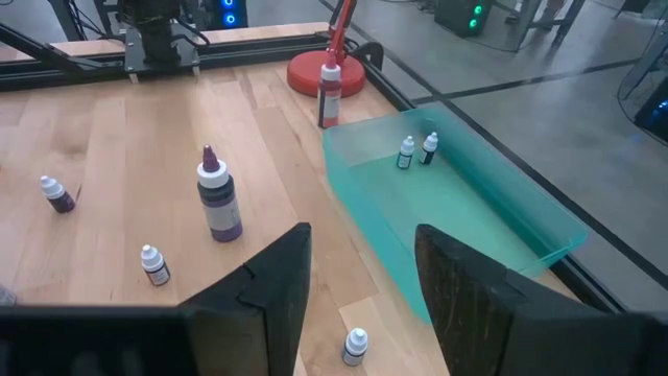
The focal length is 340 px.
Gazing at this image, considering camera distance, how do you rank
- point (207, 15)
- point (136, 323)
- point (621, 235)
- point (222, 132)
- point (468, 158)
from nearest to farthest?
point (136, 323)
point (468, 158)
point (222, 132)
point (621, 235)
point (207, 15)

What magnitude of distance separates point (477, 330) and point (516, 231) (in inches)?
15.31

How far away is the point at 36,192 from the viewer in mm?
408

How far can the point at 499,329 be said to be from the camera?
0.06 m

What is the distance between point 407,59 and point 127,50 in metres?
2.43

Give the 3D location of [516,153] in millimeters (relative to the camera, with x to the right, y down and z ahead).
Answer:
(1041, -193, 1919)

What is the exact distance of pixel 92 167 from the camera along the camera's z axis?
1.462ft

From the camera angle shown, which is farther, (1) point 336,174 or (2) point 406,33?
(2) point 406,33

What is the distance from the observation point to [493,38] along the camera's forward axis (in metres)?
3.12

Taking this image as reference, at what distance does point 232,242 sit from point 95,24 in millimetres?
2739

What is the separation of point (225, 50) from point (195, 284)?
0.52m

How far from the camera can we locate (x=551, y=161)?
1.89m

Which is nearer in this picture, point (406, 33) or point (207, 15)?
point (207, 15)

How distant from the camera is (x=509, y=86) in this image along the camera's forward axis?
2.49 meters

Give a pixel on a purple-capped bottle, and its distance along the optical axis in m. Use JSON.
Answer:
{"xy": [217, 195], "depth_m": 0.327}

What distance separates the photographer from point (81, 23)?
1863 mm

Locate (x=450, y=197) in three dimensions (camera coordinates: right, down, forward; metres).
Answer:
(0.155, 0.014, 0.448)

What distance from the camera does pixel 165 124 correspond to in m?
0.52
